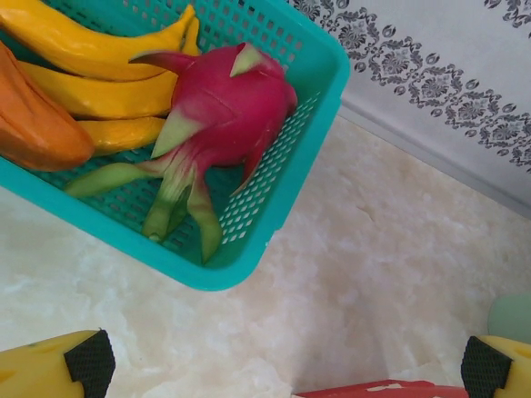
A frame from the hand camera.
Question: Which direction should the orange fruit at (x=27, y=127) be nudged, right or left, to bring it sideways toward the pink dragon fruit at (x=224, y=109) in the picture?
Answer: Right.

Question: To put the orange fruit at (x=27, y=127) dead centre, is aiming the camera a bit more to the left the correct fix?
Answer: Yes.

